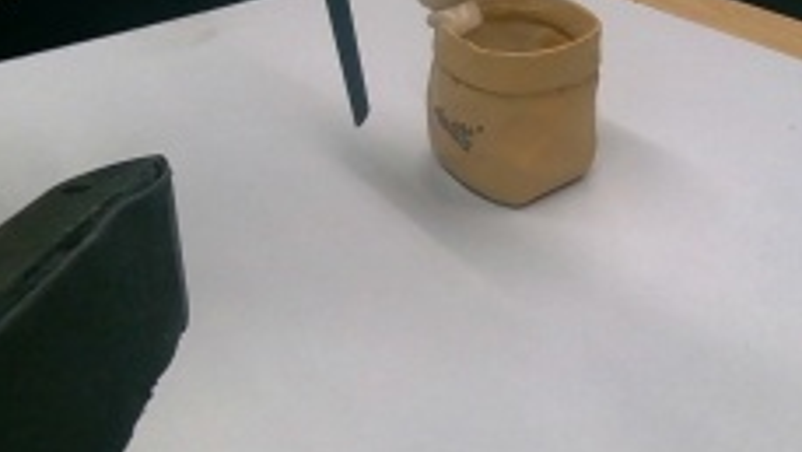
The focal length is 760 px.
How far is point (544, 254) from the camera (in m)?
0.320
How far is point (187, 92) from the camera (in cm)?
45.0
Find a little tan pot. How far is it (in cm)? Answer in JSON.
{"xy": [516, 92], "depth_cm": 31.8}
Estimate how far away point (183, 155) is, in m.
0.389
